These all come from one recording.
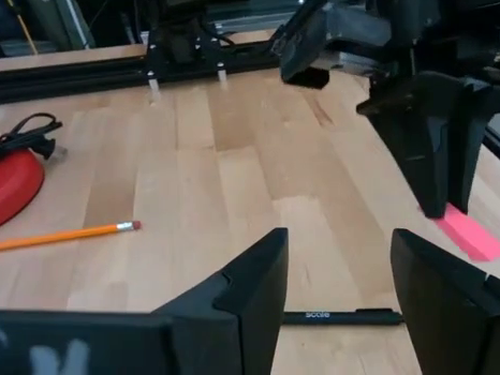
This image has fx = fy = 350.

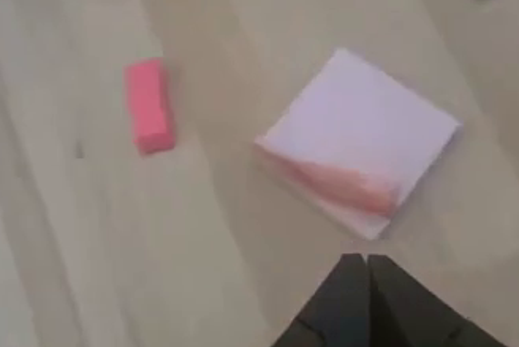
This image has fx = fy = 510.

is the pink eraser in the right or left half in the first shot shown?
right

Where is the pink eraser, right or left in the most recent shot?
left

